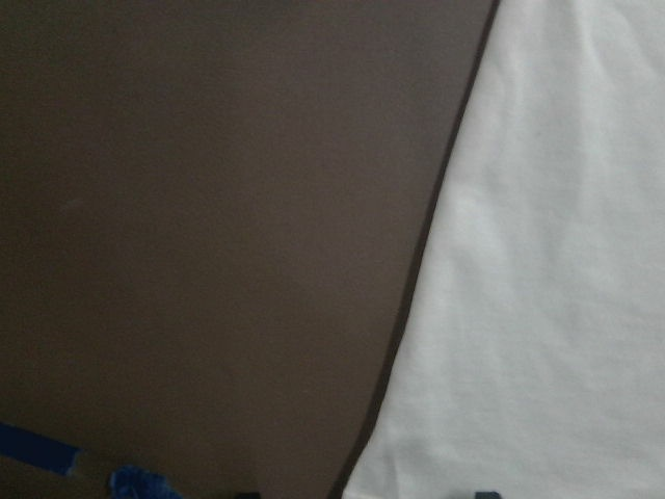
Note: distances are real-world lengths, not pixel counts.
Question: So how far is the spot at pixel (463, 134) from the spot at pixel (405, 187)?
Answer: 2.7 cm.

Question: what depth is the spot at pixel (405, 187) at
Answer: 16.1 cm.

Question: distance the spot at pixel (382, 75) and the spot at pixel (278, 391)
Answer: 11.2 cm.

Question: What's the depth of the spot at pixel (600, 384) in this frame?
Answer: 16.9 cm.

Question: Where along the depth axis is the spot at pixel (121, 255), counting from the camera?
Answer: 16.4 cm.

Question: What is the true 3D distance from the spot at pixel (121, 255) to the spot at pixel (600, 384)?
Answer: 17.2 cm.

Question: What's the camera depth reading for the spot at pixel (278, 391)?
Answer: 16.6 cm.

